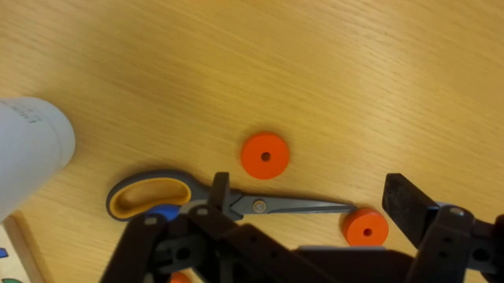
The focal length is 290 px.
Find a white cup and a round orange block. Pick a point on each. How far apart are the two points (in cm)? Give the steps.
White cup: at (37, 136), depth: about 17.2 cm
Round orange block: at (364, 224), depth: about 23.9 cm
Gap in the image plane: about 23.2 cm
Depth gap = 23.9 - 17.2 = 6.7 cm
Total distance = sqrt(gap in the image plane^2 + depth gap^2) = sqrt(23.2^2 + 6.7^2) = 24.1 cm
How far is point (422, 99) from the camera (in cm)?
21.9
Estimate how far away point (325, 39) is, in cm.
20.2
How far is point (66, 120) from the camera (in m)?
0.208
